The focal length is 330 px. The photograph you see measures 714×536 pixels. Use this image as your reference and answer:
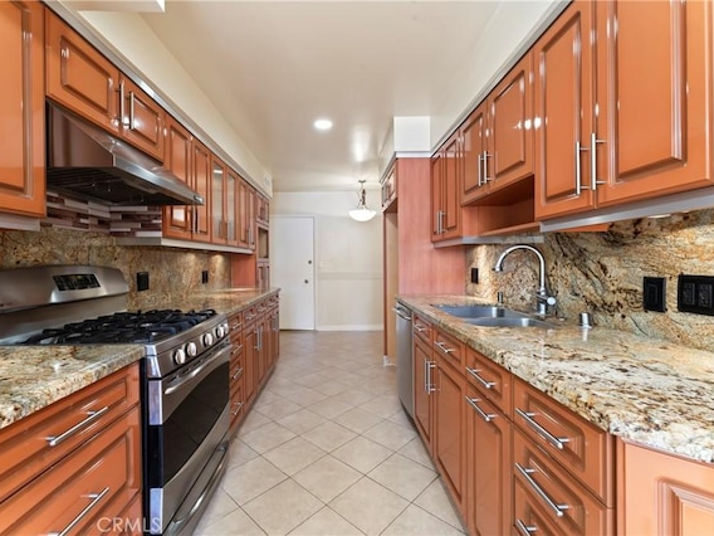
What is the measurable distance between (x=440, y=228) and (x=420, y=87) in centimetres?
114

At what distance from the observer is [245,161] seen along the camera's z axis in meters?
3.81

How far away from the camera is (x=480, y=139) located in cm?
209

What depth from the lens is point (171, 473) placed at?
4.30 ft

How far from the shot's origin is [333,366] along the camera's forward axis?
13.0ft

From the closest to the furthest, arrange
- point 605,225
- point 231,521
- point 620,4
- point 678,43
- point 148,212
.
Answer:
point 678,43, point 620,4, point 605,225, point 231,521, point 148,212

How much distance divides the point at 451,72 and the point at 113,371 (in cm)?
269

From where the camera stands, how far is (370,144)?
3.84 metres

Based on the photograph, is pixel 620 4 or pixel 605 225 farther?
pixel 605 225

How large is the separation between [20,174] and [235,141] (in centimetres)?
257

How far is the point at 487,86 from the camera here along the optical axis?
1928mm

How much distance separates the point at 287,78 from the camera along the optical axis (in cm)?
242

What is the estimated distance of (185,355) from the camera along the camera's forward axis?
4.73ft

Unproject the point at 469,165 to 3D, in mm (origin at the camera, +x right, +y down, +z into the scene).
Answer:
(762, -699, 2274)

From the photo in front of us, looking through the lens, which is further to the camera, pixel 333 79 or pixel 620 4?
pixel 333 79

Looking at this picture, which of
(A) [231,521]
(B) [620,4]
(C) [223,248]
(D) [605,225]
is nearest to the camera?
(B) [620,4]

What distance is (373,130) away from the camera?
3454 millimetres

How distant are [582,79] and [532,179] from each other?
54cm

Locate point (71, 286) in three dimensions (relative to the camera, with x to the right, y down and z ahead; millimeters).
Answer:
(-1435, 92, 1594)

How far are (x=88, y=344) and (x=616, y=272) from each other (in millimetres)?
2129

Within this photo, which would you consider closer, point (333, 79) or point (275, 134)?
point (333, 79)

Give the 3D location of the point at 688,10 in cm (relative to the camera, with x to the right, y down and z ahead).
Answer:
(81, -63, 84)

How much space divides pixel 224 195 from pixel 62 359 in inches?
90.6
